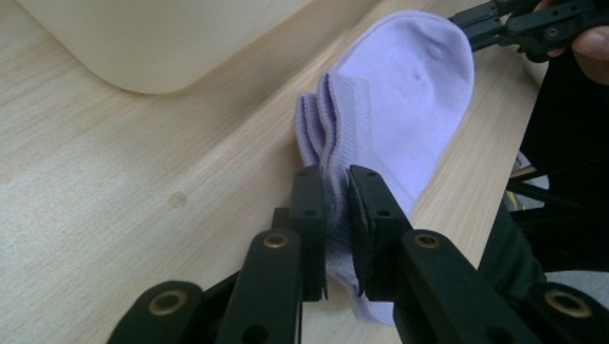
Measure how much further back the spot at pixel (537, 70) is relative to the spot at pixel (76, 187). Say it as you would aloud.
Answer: Twenty-two centimetres.
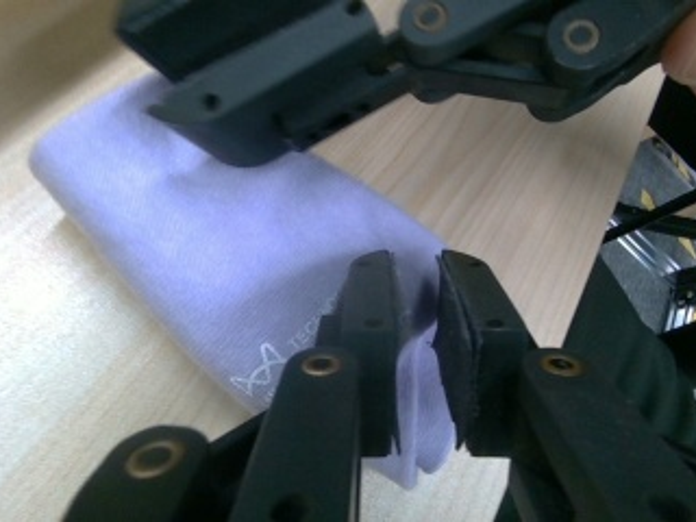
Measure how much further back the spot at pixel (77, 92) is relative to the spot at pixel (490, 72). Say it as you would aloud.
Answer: Four centimetres.
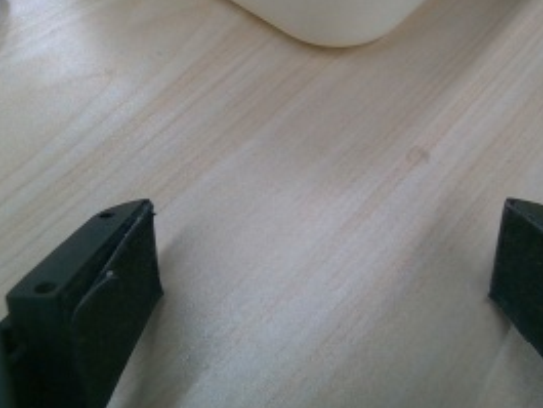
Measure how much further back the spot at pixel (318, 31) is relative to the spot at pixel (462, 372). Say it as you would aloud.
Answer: Four centimetres.
